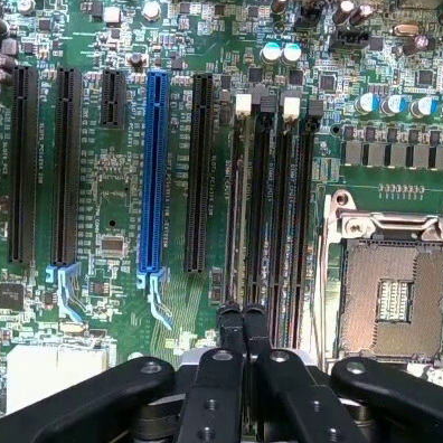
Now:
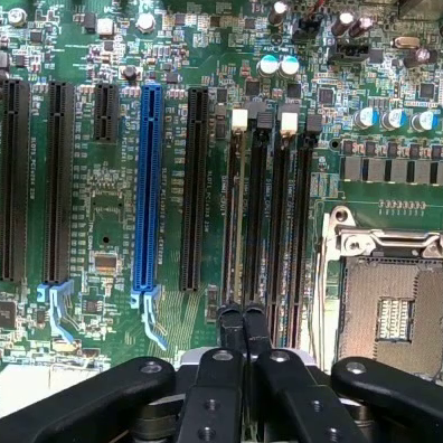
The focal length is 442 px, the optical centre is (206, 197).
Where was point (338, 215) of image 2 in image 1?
[339, 199]
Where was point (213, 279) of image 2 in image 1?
[217, 261]
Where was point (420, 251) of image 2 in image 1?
[419, 233]
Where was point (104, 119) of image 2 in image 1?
[111, 104]
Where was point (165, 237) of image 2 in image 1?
[170, 220]
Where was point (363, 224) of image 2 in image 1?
[363, 207]
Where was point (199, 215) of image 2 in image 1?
[204, 198]
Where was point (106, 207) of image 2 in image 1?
[113, 191]
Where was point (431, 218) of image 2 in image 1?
[429, 202]
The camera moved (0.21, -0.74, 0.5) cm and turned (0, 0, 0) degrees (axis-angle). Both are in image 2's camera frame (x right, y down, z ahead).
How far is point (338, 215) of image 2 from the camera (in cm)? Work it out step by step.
In image 1: (339, 199)
Lens distortion: small
With the camera's turn undone = (339, 199) rotated by (0, 0, 0) degrees = (339, 199)
Shift in y = 199 − 215 = -16 px
Pixels from centre = 199 − 197 = 2 px
Depth = (focal length × move down − pixels from centre × move ahead) ÷ shift = (442 × (-0.74) − 2 × 0.5) ÷ (-16) = (-327.08 − 1) ÷ (-16) = -328.08 ÷ (-16) = 20.5 cm
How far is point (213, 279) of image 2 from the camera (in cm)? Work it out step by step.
In image 1: (217, 261)
Lens distortion: small
With the camera's turn undone = (217, 261) rotated by (0, 0, 0) degrees = (217, 261)
Shift in y = 261 − 279 = -18 px
Pixels from centre = 261 − 197 = 64 px
Depth = (focal length × move down − pixels from centre × move ahead) ÷ shift = (442 × (-0.74) − 64 × 0.5) ÷ (-18) = (-327.08 − 32) ÷ (-18) = -359.08 ÷ (-18) = 19.9 cm
